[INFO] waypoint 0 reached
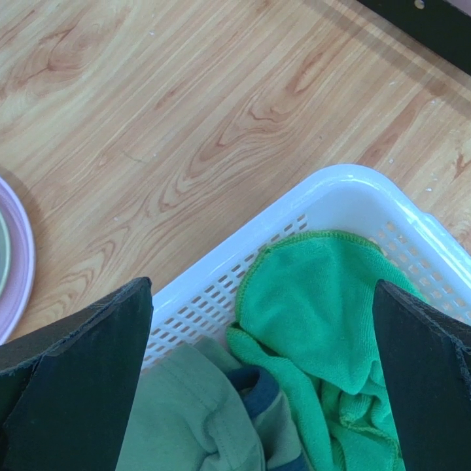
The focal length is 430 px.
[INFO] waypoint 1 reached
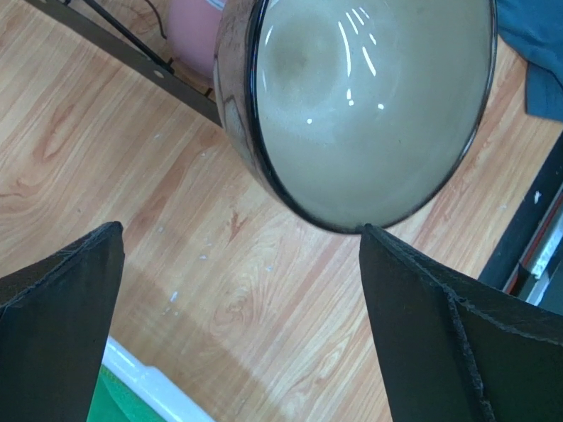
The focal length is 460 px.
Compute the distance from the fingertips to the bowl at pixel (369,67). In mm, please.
117 millimeters
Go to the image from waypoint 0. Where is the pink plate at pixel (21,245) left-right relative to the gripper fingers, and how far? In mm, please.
left by 196 millimeters
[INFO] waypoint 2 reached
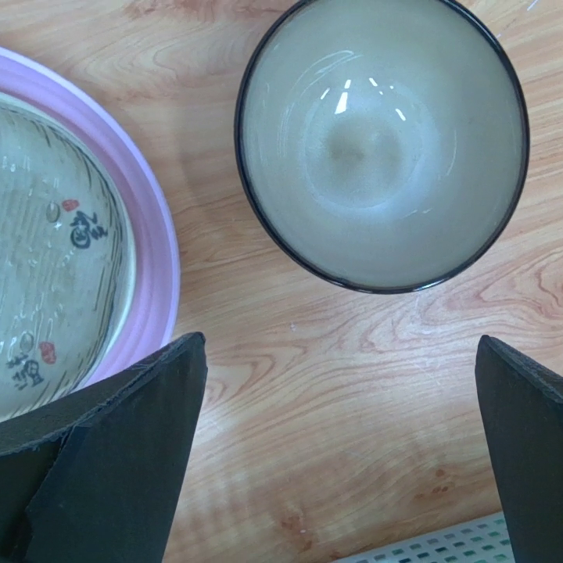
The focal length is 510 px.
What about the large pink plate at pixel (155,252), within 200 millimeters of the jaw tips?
yep
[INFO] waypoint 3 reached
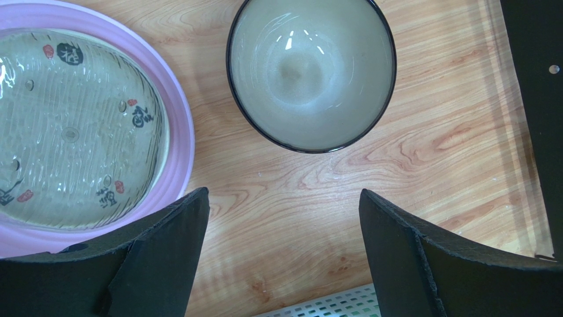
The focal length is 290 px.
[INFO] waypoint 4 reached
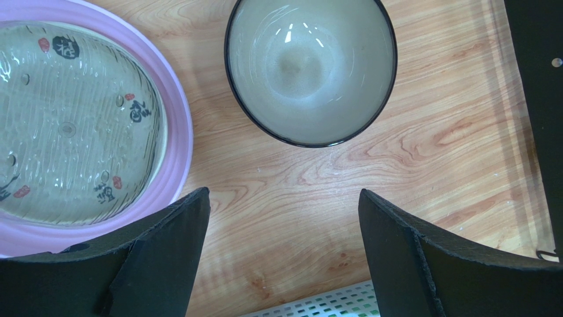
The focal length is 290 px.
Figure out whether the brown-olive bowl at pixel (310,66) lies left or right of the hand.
right
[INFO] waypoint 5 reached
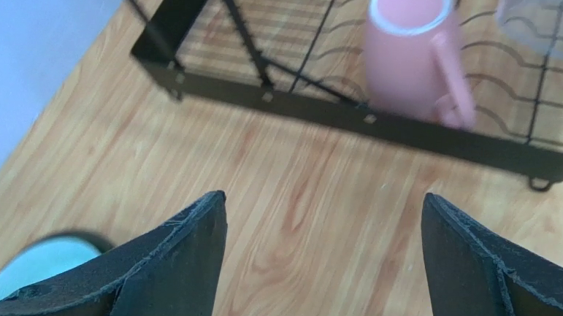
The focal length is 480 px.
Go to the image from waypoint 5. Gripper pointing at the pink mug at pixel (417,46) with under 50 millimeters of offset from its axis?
nope
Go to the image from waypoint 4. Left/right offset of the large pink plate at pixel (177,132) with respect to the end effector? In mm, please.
left by 87 millimeters
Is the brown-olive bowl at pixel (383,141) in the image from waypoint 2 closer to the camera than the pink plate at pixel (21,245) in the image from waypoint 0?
yep
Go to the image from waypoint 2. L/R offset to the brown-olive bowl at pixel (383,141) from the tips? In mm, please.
right by 20 millimeters
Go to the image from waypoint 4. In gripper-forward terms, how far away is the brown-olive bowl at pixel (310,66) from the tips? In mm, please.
151 millimeters
